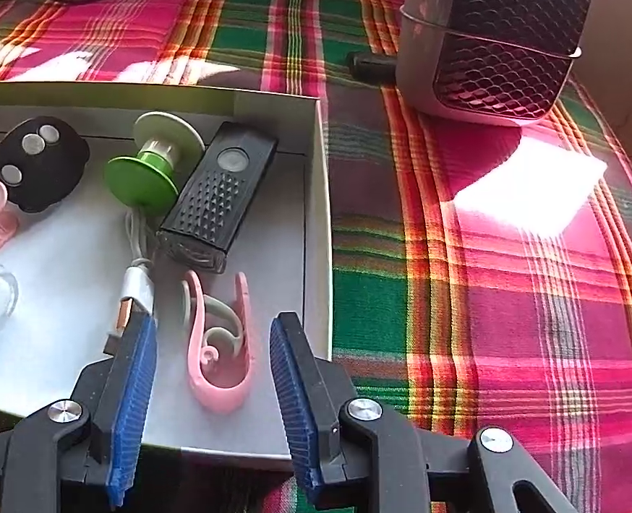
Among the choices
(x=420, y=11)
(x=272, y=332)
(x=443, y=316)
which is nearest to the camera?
(x=272, y=332)

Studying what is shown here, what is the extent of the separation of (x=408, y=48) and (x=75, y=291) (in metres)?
0.207

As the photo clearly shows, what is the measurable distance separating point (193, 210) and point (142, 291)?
0.117ft

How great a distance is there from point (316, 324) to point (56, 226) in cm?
11.6

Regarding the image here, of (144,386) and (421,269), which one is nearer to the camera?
(144,386)

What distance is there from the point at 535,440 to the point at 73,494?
6.60 inches

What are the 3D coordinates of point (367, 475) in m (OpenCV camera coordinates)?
(0.011, 0.039, 0.074)

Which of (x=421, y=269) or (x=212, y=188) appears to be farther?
(x=421, y=269)

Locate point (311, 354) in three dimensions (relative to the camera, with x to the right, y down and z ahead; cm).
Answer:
(-0.1, 2.3, 10.2)

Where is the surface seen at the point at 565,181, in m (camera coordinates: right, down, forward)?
(0.165, -0.042, 0.253)

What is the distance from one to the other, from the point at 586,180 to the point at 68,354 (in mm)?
310

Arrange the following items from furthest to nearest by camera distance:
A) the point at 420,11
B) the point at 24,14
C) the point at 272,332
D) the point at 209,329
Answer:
the point at 24,14
the point at 420,11
the point at 209,329
the point at 272,332

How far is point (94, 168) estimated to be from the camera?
0.185 metres

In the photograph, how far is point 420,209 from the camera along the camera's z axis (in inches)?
8.30

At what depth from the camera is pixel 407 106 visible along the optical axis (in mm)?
258

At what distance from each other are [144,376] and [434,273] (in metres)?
0.132

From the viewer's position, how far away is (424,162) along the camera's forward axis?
0.232 metres

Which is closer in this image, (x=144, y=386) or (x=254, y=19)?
(x=144, y=386)

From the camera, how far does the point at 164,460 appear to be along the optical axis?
0.129 meters

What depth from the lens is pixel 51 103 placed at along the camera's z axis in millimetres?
175

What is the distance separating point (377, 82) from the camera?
0.268 metres

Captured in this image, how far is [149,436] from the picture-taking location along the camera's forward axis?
0.432ft

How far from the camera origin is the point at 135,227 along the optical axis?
6.29 inches
